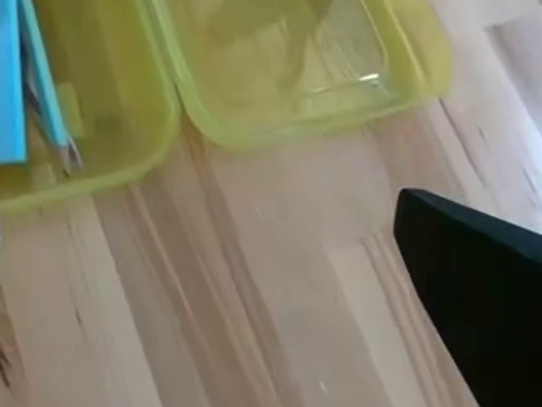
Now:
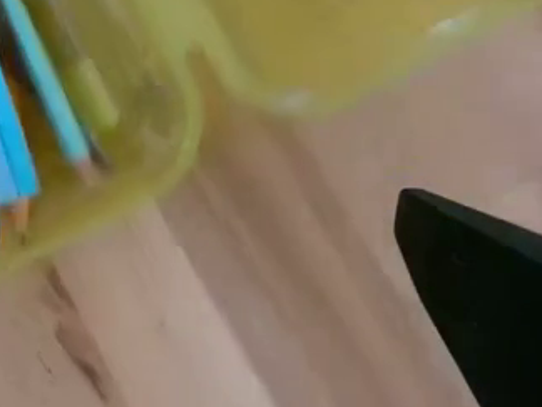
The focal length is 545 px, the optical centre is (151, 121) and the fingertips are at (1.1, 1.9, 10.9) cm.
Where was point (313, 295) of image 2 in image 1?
[208, 305]
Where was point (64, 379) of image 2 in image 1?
out of view
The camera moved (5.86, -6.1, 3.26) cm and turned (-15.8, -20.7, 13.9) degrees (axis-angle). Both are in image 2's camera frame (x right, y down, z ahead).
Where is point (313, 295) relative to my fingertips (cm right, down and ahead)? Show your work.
Match in image 1: (208, 305)
Lens distortion: small
Without the rotation = (208, 305) rotated by (15.8, 20.7, -13.9) degrees = (444, 115)
Disparity in y = 115 − 295 = -180 px
Pixels from centre = 115 − 121 = -6 px
Depth = (focal length × move down − pixels from centre × move ahead) ÷ disparity = (545 × (-6.1) − (-6) × 3.26) ÷ (-180) = (-3324.5 − (-19.56)) ÷ (-180) = -3304.94 ÷ (-180) = 18.4 cm
Right of the camera = (x − centre x) × depth ÷ focal length = (313 − 151) × 18.4 ÷ 545 = 5.5 cm
Down from the camera = (y − centre y) × depth ÷ focal length = (295 − 121) × 18.4 ÷ 545 = 5.9 cm
Offset = (right, down, depth) − fingertips = (5.5, 5.9, 18.4) − (1.1, 1.9, 10.9) = (4.4, 4.0, 7.5) cm
Between the fingers? no
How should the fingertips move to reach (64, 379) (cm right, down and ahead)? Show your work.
Match in image 1: out of view, so can't triangulate
Depth by eye ≈ 19.6 cm
Right of the camera = (x − centre x) × depth ÷ focal length = (64 − 151) × 19.6 ÷ 545 = -3.1 cm
Down from the camera = (y − centre y) × depth ÷ focal length = (379 − 121) × 19.6 ÷ 545 = 9.3 cm
Offset = (right, down, depth) − fingertips = (-3.1, 9.3, 19.6) − (1.1, 1.9, 10.9) = (-4.2, 7.4, 8.7) cm
Between the fingers? no
